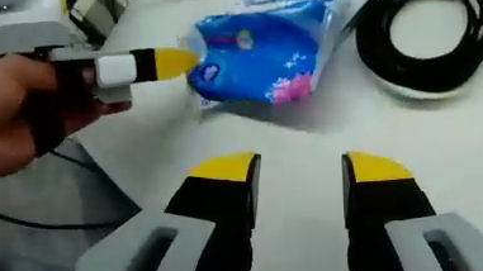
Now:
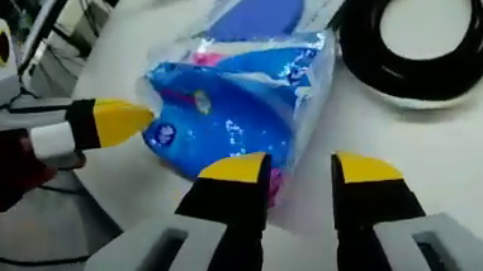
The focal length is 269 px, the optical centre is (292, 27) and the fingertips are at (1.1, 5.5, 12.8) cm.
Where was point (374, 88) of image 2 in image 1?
[382, 78]
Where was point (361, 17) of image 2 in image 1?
[375, 21]
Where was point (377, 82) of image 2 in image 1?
[384, 74]
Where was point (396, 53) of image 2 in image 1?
[402, 52]
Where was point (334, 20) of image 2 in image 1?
[351, 22]
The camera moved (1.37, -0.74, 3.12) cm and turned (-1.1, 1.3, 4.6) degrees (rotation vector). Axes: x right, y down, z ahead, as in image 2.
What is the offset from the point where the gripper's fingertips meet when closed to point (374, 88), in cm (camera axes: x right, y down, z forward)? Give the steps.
In image 1: (382, 78)
Lens distortion: small
With the camera's turn undone = (382, 78) rotated by (1.1, -1.3, -4.6) degrees = (379, 65)
Parallax in y = 65 − 88 = -23 px
Pixels from centre = 65 − 27 = 38 px
Depth = (focal length × move down − pixels from centre × move ahead) / parallax = (269 × (-0.74) − 38 × 3.12) / (-23) = (-199.06 − 118.56) / (-23) = -317.62 / (-23) = 13.8 cm
Right of the camera ≈ 4.4 cm
Down from the camera ≈ 3.3 cm
From the fingertips = (right, down, depth) − fingertips = (4.4, 3.3, 13.8) − (1.1, 5.5, 12.8) = (3.3, -2.2, 1.0) cm
If I closed now, would that point be between the fingertips? no
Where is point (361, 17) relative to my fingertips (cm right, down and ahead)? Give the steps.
In image 1: (375, 21)
Lens distortion: small
With the camera's turn undone = (375, 21) rotated by (1.1, -1.3, -4.6) degrees = (367, 10)
Parallax in y = 10 − 17 = -7 px, too small to triangulate
Depth ≈ 17.3 cm
Right of the camera = (x − centre x) × depth / focal length = (361 − 292) × 17.3 / 269 = 4.4 cm
Down from the camera = (y − centre y) × depth / focal length = (17 − 27) × 17.3 / 269 = -0.6 cm
From the fingertips = (right, down, depth) − fingertips = (4.4, -0.6, 17.3) − (1.1, 5.5, 12.8) = (3.3, -6.1, 4.5) cm
If I closed now, would that point be between the fingertips? no
